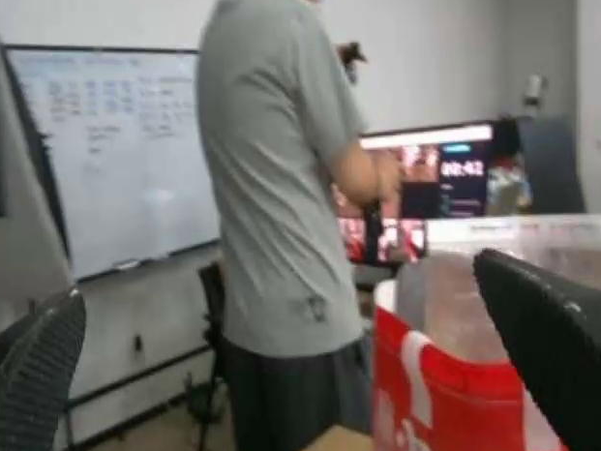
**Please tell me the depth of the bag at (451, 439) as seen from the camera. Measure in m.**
0.43

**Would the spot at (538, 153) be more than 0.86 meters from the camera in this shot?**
yep

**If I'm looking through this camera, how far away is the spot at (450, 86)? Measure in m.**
4.77

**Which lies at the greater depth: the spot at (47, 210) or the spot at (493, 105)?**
spot at (493, 105)

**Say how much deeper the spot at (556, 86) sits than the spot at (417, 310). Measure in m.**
4.55

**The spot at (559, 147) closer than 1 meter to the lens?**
nope

